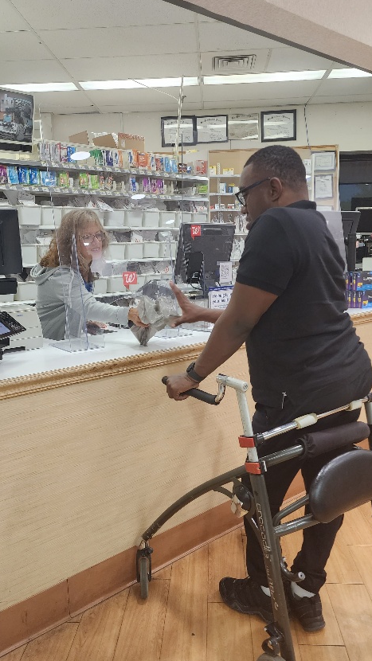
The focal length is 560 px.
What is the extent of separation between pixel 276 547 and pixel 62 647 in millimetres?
818

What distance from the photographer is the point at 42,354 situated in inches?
76.4

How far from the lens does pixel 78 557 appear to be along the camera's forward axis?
6.14 feet

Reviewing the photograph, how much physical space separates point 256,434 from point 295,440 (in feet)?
0.39

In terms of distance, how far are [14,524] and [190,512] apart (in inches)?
31.0

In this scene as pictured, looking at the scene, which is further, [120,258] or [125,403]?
[120,258]

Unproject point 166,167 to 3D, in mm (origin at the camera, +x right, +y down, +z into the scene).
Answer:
(-207, -1691, 5844)

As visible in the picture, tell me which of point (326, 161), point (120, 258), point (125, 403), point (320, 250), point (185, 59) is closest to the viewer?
point (320, 250)

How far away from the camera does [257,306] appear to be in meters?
1.47

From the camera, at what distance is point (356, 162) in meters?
8.96

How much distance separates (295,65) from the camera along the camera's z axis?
22.5 feet

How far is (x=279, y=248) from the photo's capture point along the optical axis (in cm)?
143

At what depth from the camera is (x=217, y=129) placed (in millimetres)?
8761

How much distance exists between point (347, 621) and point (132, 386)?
3.49 ft

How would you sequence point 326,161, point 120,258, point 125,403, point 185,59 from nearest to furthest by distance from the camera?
point 125,403, point 120,258, point 185,59, point 326,161

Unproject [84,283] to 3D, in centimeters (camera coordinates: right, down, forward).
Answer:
(-38, -18, 212)

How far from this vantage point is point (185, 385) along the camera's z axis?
1650mm

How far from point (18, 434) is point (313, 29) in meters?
2.51

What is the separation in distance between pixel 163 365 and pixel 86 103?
25.3 feet

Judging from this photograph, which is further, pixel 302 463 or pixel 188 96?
pixel 188 96

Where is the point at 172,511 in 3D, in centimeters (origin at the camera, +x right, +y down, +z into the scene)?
(-4, 60, 185)

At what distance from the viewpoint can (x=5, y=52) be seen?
632cm

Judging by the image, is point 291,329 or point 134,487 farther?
point 134,487
